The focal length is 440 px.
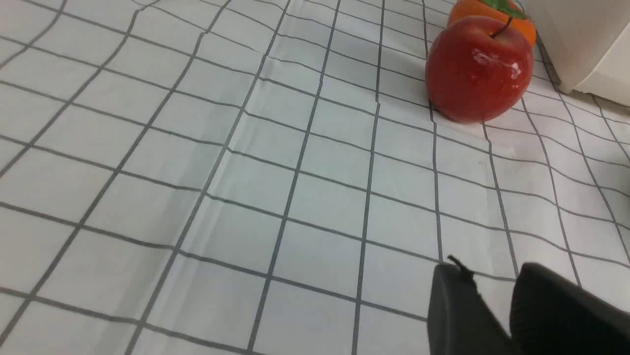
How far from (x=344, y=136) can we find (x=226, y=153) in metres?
0.088

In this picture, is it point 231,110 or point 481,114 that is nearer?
point 231,110

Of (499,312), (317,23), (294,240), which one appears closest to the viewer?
(499,312)

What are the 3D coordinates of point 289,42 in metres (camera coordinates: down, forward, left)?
(-0.120, 0.381, 0.025)

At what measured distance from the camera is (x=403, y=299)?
0.765ft

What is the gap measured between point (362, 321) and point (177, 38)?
248 millimetres

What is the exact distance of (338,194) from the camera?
272 millimetres

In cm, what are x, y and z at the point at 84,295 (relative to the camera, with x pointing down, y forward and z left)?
(4.7, 18.7, 9.7)

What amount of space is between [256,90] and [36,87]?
0.134 metres

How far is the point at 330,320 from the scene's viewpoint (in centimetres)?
21.2

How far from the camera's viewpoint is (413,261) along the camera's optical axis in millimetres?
253

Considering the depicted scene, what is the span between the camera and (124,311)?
0.187 meters

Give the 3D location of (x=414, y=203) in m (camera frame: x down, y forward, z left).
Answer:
(0.013, 0.287, -0.062)

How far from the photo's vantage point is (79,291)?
0.187 m

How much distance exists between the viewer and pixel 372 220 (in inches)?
10.46

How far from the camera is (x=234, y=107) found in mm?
300

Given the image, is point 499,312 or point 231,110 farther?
point 231,110

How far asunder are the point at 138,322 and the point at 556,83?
464mm

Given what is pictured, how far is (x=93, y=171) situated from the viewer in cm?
23.1

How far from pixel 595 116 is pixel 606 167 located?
8.8 centimetres

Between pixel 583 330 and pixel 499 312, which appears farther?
pixel 499 312

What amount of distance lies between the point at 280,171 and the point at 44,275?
0.434 ft

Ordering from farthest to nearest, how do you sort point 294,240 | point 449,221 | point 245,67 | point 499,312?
1. point 245,67
2. point 449,221
3. point 294,240
4. point 499,312
